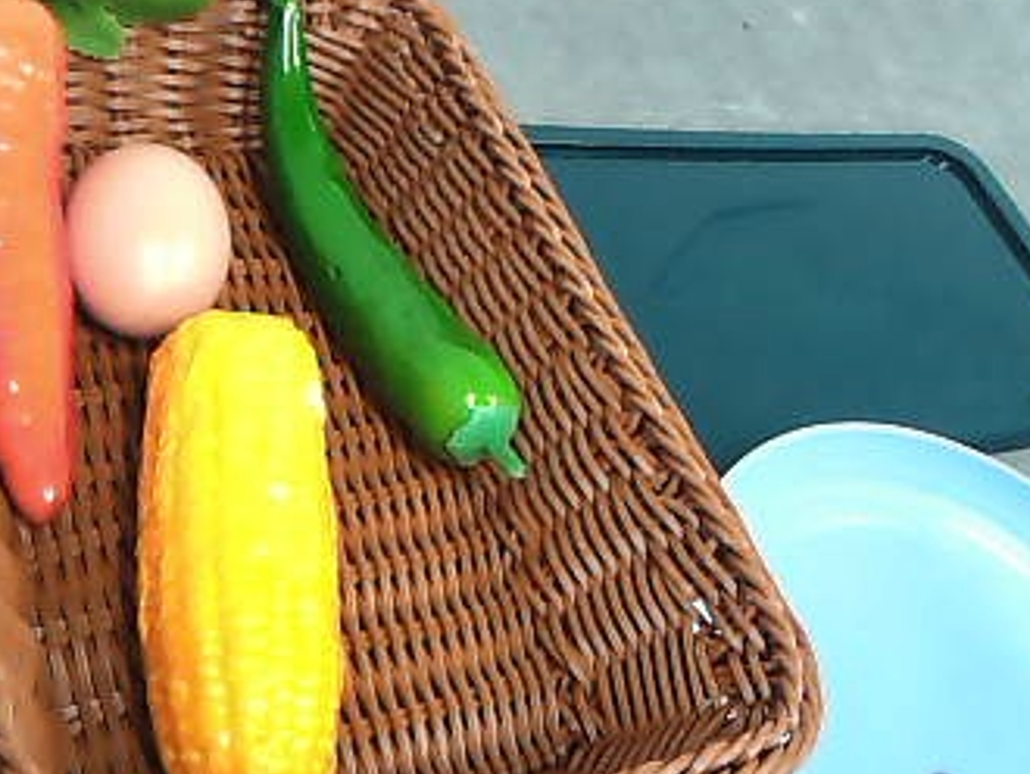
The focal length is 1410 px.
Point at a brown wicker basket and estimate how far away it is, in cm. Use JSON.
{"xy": [600, 638], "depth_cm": 38.2}
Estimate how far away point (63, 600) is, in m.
0.339
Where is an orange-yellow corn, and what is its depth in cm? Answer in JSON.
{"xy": [241, 569], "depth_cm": 31.2}
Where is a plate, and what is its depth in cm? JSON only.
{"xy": [1006, 685], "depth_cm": 46.3}
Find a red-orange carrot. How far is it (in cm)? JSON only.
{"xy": [1, 235], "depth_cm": 35.0}
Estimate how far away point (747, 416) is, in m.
0.491
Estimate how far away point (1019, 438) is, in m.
0.542
